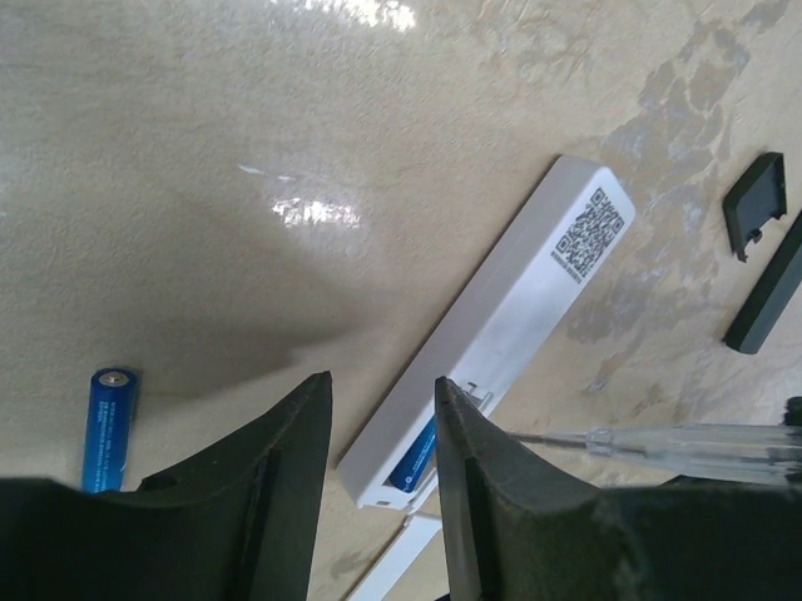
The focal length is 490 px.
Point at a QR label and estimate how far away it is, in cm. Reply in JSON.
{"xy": [597, 226], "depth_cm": 17.3}
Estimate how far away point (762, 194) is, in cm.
26.1
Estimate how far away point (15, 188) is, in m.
0.100
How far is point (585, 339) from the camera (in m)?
0.244
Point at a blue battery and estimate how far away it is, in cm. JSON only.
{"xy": [113, 387], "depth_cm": 12.2}
